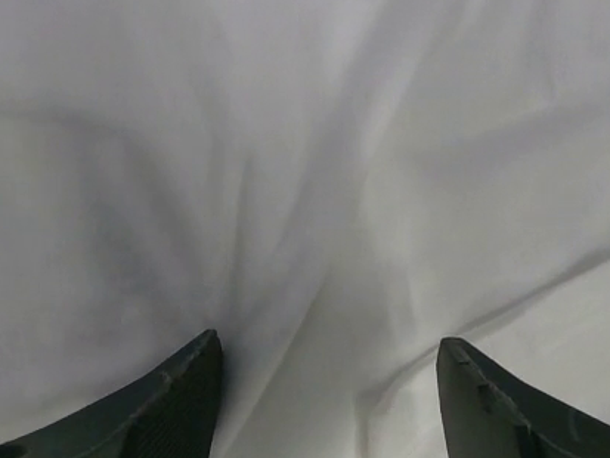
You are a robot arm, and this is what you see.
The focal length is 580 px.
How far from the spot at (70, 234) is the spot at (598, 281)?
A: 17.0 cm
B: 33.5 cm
A
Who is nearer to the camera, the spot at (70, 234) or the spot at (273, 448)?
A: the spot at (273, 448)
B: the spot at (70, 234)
B
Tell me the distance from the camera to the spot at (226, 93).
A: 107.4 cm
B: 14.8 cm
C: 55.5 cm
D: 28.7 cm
B
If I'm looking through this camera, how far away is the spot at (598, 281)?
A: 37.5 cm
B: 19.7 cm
B
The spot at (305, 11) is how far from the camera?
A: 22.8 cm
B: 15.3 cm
B
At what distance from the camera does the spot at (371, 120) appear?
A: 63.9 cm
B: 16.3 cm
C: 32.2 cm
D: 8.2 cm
B
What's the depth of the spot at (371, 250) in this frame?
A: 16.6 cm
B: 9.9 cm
A
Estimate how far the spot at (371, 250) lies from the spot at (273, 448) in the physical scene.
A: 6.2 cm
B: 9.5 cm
A
